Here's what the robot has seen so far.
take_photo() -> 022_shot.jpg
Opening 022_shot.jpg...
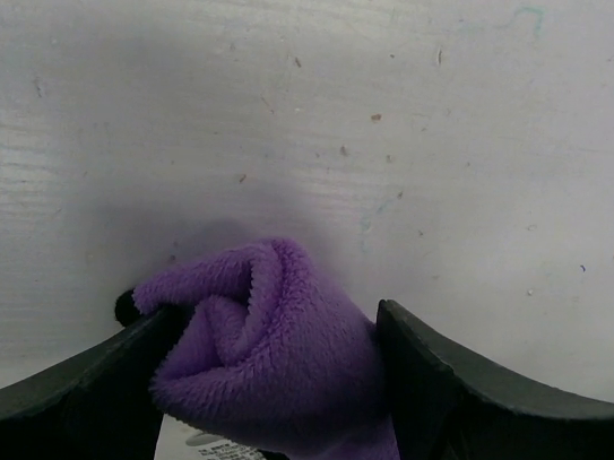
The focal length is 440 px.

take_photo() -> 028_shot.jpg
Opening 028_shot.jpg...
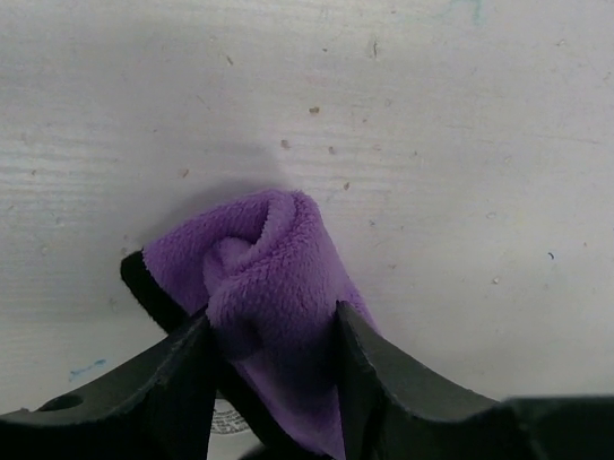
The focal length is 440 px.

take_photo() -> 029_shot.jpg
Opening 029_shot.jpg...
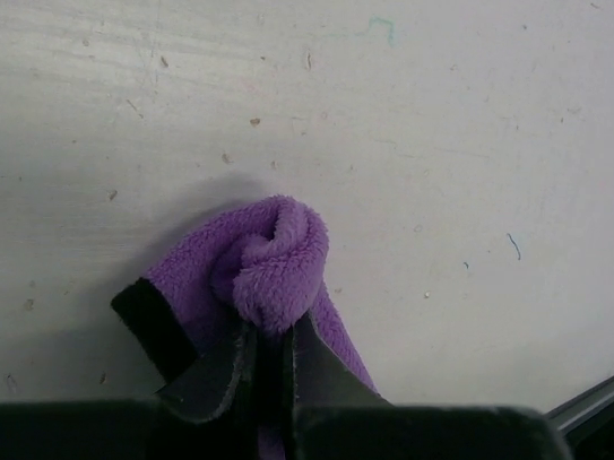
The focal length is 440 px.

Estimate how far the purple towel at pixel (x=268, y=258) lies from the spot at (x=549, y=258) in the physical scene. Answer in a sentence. As the crow flies, the spot at (x=549, y=258) to the purple towel at pixel (x=268, y=258) is 231 mm.
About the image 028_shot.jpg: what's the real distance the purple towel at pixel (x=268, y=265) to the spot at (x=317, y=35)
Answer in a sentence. The vector from the purple towel at pixel (x=268, y=265) to the spot at (x=317, y=35) has a length of 79 mm.
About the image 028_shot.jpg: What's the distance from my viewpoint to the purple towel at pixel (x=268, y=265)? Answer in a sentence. The purple towel at pixel (x=268, y=265) appears at a camera distance of 121 mm.
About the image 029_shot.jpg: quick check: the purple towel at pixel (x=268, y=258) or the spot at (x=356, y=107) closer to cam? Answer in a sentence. Between the purple towel at pixel (x=268, y=258) and the spot at (x=356, y=107), the one more in the foreground is the purple towel at pixel (x=268, y=258).
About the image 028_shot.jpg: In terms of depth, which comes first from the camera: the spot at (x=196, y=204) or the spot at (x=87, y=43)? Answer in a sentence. When the spot at (x=196, y=204) and the spot at (x=87, y=43) are compared by distance to the camera, the closer is the spot at (x=87, y=43).
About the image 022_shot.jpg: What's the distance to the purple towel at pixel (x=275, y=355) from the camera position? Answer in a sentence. From the lens, the purple towel at pixel (x=275, y=355) is about 108 mm away.
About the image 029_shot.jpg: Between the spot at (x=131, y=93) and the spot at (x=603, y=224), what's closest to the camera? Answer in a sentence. Checking the spot at (x=131, y=93) against the spot at (x=603, y=224), the one with less depth is the spot at (x=131, y=93).
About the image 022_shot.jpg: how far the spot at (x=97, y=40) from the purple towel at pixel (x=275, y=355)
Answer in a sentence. Between the spot at (x=97, y=40) and the purple towel at pixel (x=275, y=355), the distance is 95 mm.
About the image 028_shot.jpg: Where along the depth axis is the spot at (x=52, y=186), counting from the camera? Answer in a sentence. The range from the camera to the spot at (x=52, y=186) is 142 mm.
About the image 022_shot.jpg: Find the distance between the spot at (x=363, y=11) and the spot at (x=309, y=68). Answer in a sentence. Measured point to point, the spot at (x=363, y=11) and the spot at (x=309, y=68) are 24 mm apart.
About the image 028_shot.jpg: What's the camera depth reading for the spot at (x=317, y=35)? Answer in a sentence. The spot at (x=317, y=35) appears at a camera distance of 145 mm.
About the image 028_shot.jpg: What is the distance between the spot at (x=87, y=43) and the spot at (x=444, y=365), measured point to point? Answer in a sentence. The direct distance between the spot at (x=87, y=43) and the spot at (x=444, y=365) works out to 208 mm.
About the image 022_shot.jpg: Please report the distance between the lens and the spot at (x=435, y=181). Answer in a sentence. The estimated depth of the spot at (x=435, y=181) from the camera is 168 mm.
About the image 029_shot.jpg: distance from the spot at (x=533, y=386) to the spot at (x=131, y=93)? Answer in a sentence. Measured in 3D, the distance from the spot at (x=533, y=386) to the spot at (x=131, y=93) is 313 mm.
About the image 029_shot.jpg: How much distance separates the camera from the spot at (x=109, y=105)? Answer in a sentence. The camera sees the spot at (x=109, y=105) at a depth of 118 mm.
